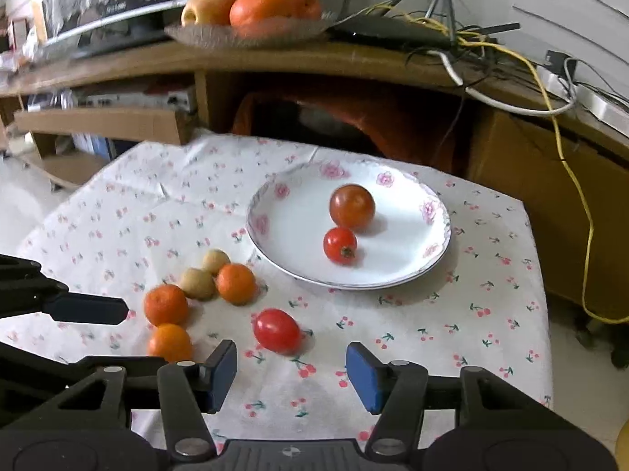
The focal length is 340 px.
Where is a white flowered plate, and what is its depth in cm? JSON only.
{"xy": [290, 238], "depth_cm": 30.7}
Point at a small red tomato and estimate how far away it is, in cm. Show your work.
Position in the image: (339, 245)
Edges: (340, 227), (340, 265)
Span in pixels = 265 - 227 = 38 px
Physical span ~ 3.2 cm
Distance = focal length * physical span / span in pixels = 340 * 3.2 / 38 = 28.6 cm
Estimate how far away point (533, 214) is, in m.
0.370
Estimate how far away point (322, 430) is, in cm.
19.4
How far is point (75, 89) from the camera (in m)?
0.524
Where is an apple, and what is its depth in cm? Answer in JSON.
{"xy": [209, 8], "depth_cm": 33.3}
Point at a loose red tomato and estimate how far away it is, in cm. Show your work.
Position in the image: (278, 331)
Edges: (253, 322), (303, 340)
Span in pixels = sqrt((303 - 253)**2 + (340 - 322)**2) = 53 px
Physical span ~ 3.7 cm
Distance = focal length * physical span / span in pixels = 340 * 3.7 / 53 = 23.7 cm
